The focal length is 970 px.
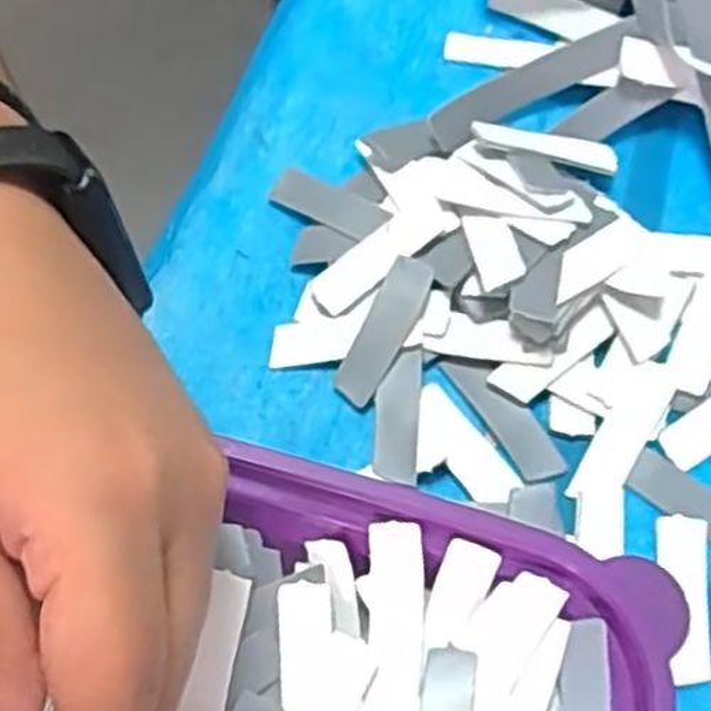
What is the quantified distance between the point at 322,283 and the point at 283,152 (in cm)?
5.9

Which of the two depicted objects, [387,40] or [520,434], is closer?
[520,434]

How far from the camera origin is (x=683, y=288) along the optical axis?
0.318m

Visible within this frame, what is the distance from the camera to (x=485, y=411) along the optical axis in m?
0.303

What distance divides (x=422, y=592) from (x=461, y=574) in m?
0.011

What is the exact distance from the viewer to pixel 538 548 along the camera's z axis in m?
0.247

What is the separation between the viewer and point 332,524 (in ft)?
0.829

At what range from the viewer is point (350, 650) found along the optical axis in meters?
0.243

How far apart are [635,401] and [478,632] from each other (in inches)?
3.85

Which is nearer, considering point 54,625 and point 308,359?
point 54,625

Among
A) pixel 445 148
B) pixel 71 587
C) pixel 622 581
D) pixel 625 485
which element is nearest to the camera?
pixel 71 587

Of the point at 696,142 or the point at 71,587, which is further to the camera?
the point at 696,142

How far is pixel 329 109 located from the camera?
1.128ft

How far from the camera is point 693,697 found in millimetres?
271

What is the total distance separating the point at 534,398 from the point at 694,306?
60 mm

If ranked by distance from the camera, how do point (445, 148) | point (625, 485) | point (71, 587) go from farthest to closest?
point (445, 148) → point (625, 485) → point (71, 587)

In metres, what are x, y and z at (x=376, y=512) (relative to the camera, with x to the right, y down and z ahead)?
(0.005, 0.040, 0.250)

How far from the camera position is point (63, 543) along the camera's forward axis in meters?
0.153

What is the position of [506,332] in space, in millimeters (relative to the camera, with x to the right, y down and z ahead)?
(46, -7, 306)

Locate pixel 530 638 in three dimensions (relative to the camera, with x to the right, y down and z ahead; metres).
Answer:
(0.043, 0.070, 0.243)

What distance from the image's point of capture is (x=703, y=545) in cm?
29.1
